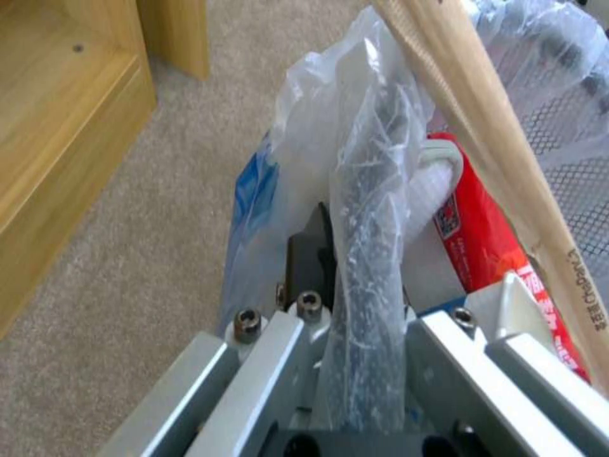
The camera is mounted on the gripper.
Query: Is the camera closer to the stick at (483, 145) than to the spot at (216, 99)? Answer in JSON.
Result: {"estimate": true}
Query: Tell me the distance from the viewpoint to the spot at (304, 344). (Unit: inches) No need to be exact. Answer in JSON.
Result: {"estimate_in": 4}
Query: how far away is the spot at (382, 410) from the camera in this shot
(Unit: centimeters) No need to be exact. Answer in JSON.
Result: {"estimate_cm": 9}
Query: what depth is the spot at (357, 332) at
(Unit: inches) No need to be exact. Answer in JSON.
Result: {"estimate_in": 4}
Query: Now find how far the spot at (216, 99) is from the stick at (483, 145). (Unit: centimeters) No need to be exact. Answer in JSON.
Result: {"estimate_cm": 54}
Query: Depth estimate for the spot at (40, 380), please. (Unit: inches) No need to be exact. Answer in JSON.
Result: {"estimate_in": 14}
